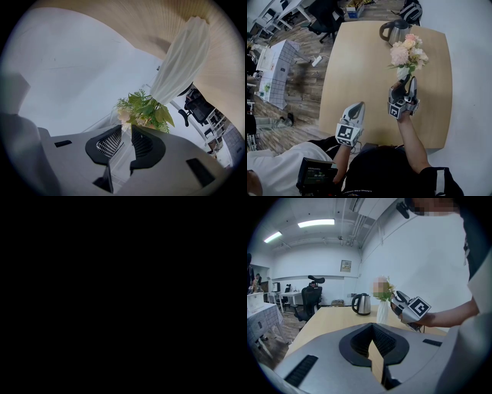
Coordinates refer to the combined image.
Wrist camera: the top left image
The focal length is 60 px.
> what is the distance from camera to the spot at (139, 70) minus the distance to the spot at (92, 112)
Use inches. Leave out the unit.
13.2
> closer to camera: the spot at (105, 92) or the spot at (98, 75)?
spot at (98, 75)
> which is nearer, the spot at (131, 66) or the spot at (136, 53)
spot at (136, 53)
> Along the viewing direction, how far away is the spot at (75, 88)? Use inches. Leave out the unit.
14.4
